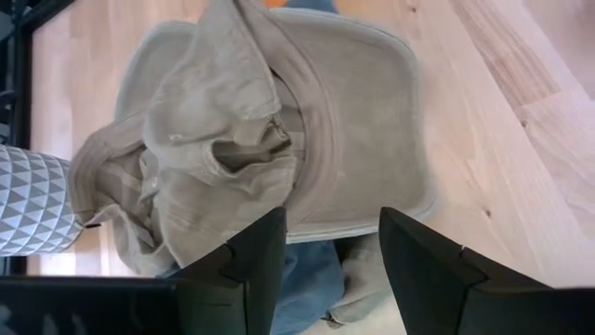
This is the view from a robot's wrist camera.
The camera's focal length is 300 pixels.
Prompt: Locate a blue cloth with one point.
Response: <307, 278>

